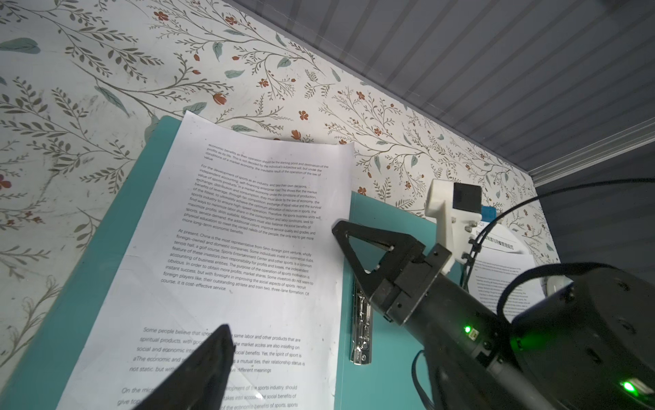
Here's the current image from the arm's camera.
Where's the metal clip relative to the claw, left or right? right
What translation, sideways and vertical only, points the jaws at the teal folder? right: 57 mm and down: 200 mm
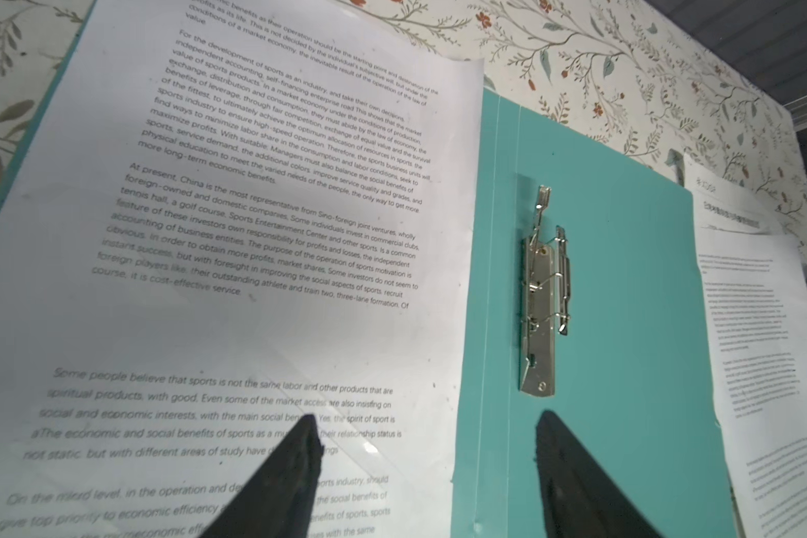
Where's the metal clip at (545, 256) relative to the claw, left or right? right
